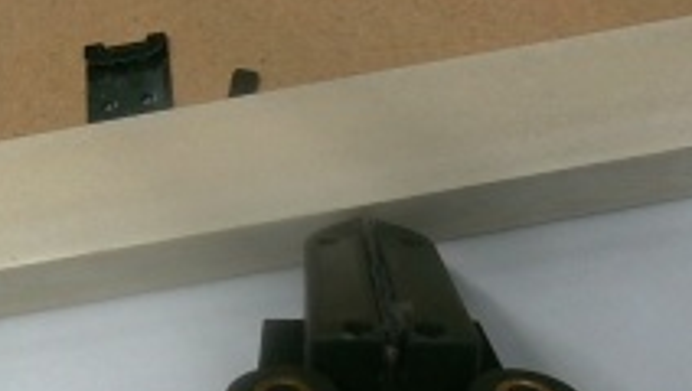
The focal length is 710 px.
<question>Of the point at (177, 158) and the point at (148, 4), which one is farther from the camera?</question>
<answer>The point at (148, 4).</answer>
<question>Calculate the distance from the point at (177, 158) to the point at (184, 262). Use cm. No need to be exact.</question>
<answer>About 2 centimetres.</answer>
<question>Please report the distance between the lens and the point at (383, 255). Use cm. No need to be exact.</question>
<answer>About 10 centimetres.</answer>
